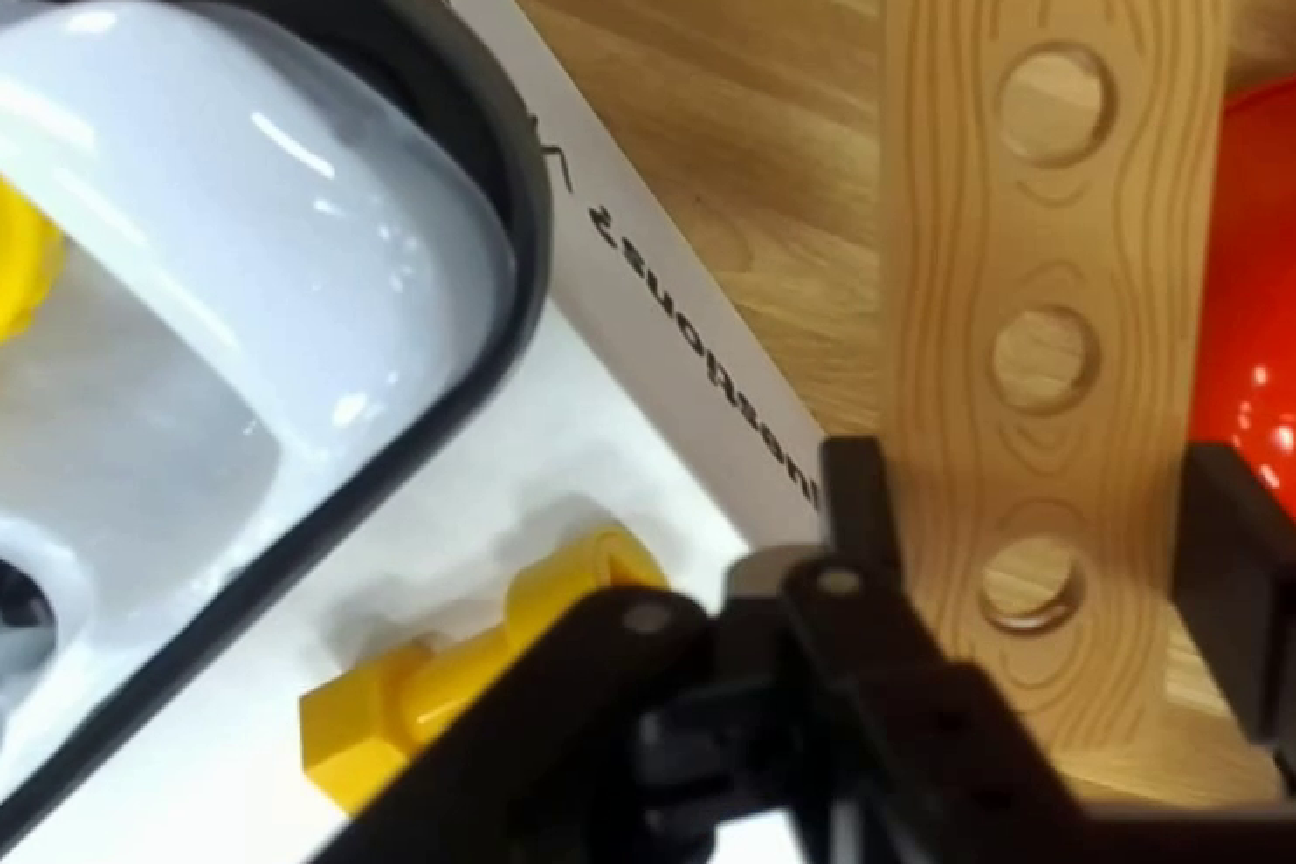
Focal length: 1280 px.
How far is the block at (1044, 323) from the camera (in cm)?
15.9
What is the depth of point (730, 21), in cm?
30.3
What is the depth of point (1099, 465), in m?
0.166
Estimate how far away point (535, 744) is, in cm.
10.1
